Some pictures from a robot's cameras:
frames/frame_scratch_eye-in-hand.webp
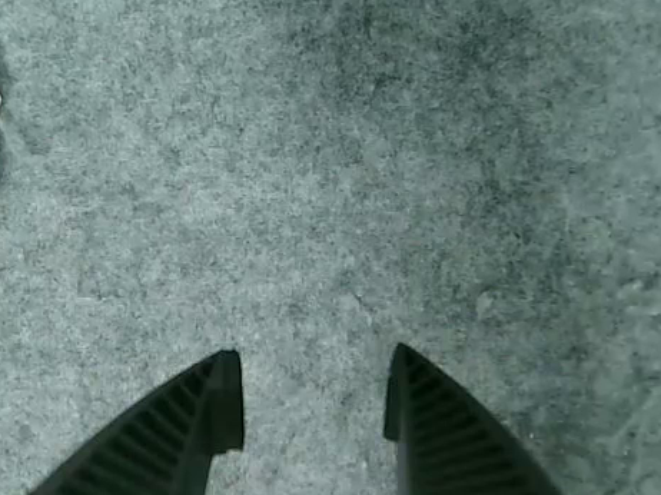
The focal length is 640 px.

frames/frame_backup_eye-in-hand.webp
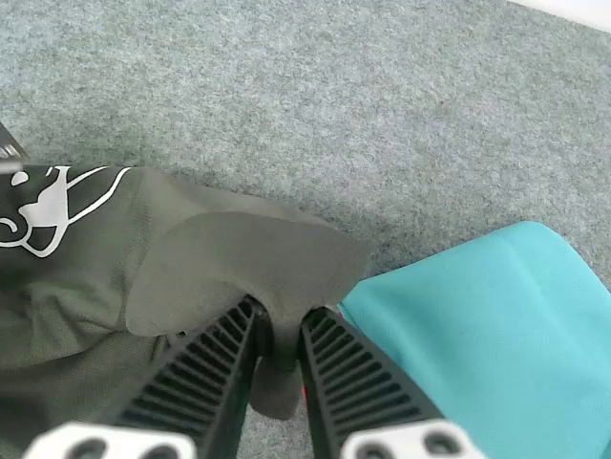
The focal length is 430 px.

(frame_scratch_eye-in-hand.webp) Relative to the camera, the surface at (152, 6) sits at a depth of 8 in.
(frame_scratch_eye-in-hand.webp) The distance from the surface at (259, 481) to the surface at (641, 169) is 7 in.
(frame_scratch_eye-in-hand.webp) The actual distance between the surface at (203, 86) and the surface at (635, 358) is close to 7 in.
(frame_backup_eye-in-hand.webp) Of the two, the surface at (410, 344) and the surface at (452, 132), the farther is the surface at (452, 132).
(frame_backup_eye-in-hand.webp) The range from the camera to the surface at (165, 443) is 3 in.
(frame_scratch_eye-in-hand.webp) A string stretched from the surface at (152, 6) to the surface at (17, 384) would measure 5 in.
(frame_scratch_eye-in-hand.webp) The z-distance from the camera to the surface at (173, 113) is 8 in.
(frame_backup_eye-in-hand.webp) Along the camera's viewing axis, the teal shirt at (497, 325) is 9 in out.
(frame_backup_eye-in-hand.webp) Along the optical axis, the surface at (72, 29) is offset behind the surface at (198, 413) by 9 in.
